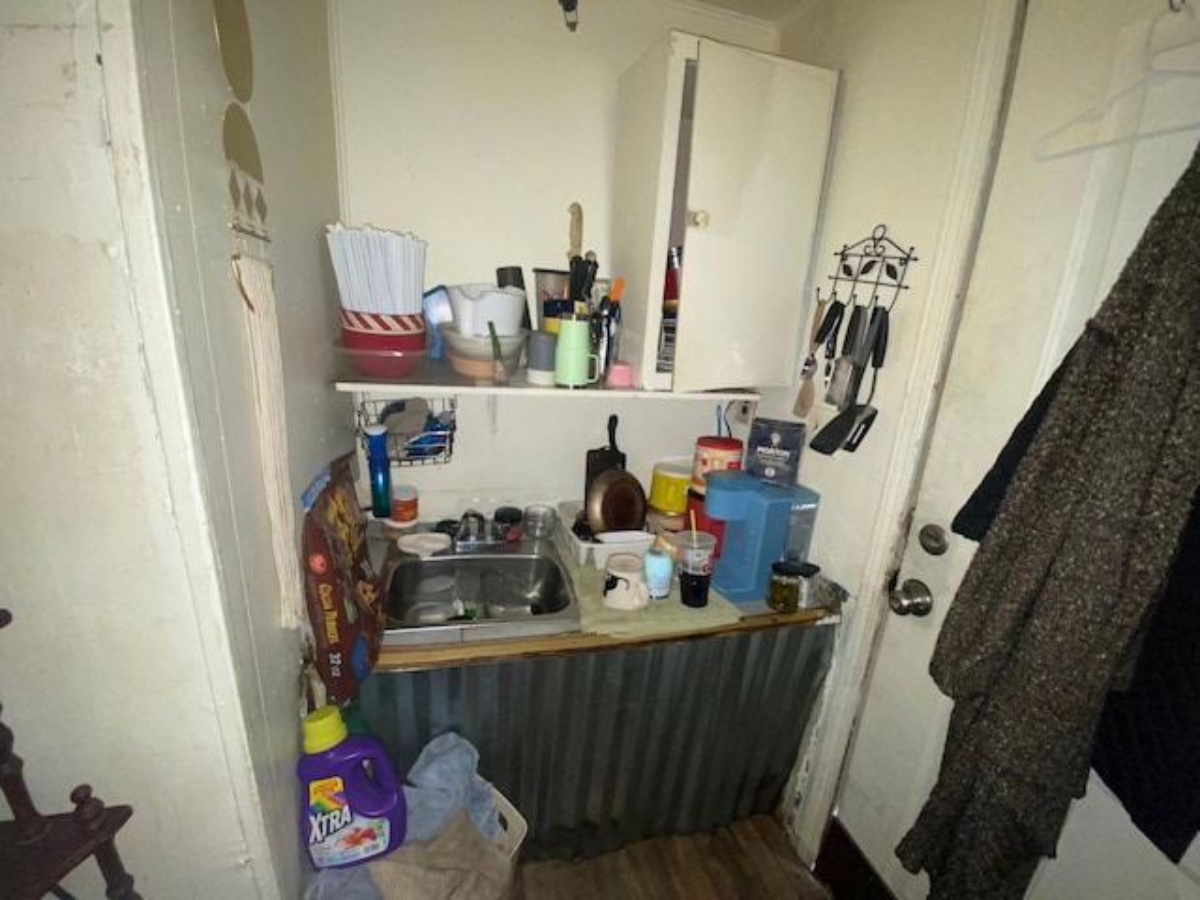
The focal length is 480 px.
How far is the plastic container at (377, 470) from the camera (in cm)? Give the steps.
Opposite edges: (374, 424), (382, 518)
Real span: about 26.7 cm
Apparent span = sqrt((382 - 374)^2 + (518 - 424)^2) = 94 px
Depth = focal length * real span / apparent span = 480 * 26.7 / 94 = 136.3 cm
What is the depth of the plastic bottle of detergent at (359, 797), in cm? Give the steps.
Opposite edges: (334, 705), (343, 867)
Real span: about 30.2 cm
Apparent span = sqrt((343 - 334)^2 + (867 - 705)^2) = 162 px
Depth = focal length * real span / apparent span = 480 * 30.2 / 162 = 89.5 cm
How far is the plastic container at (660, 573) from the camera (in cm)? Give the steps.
Opposite edges: (656, 547), (662, 599)
Real span: about 13.5 cm
Apparent span = sqrt((662 - 656)^2 + (599 - 547)^2) = 52 px
Depth = focal length * real span / apparent span = 480 * 13.5 / 52 = 124.6 cm
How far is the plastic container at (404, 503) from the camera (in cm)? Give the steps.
Opposite edges: (404, 485), (404, 527)
Real span: about 12.6 cm
Apparent span = 527 - 485 = 42 px
Depth = focal length * real span / apparent span = 480 * 12.6 / 42 = 144.0 cm
